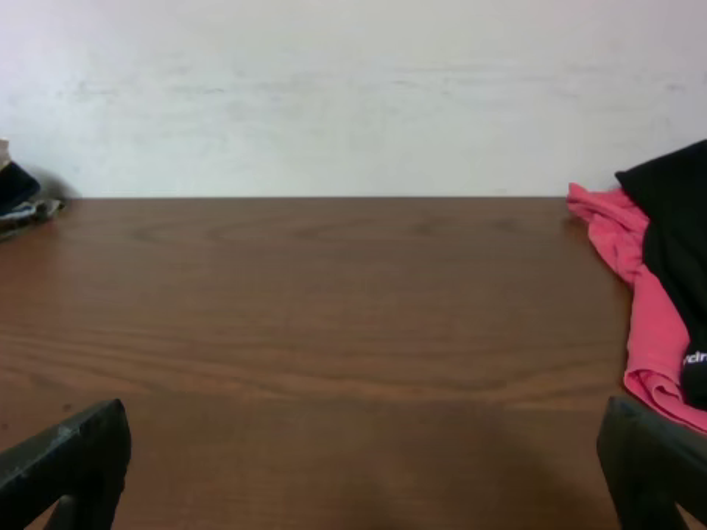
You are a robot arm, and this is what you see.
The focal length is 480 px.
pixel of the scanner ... scanner not found
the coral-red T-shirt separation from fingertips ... 32cm
